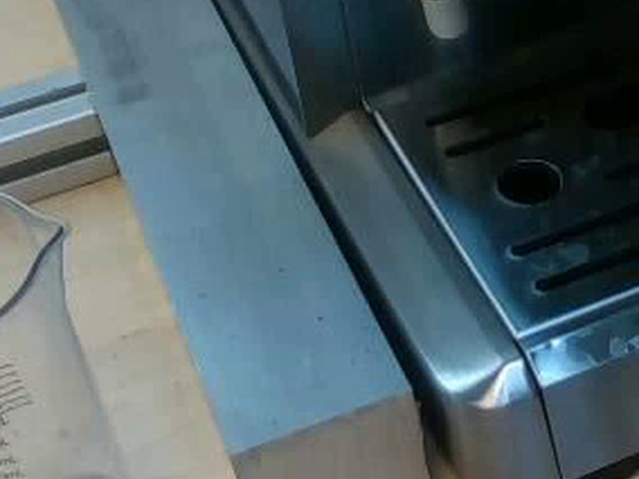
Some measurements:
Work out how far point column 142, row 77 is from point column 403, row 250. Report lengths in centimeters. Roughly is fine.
12 centimeters
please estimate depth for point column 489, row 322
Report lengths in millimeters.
362 millimeters
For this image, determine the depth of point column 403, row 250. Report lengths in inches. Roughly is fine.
15 inches
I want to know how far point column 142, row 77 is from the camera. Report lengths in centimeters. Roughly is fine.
47 centimeters
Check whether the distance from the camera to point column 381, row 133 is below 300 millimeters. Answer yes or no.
no
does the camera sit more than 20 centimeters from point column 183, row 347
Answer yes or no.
yes
